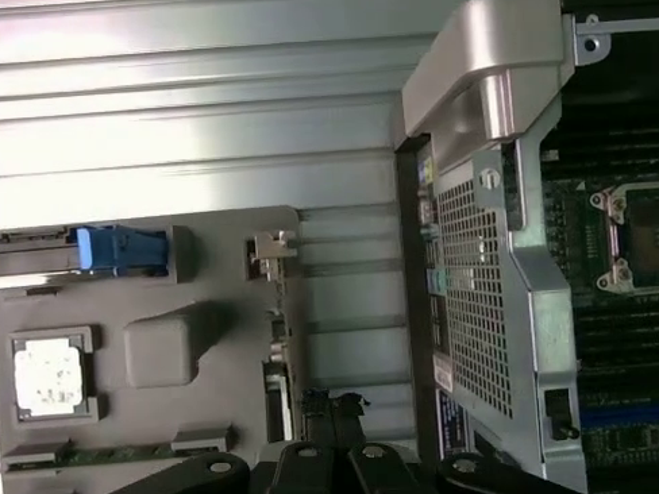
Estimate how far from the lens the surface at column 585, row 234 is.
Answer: 369 mm
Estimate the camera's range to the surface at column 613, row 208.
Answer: 367 mm
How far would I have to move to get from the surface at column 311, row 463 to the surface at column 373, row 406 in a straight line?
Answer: 283 mm
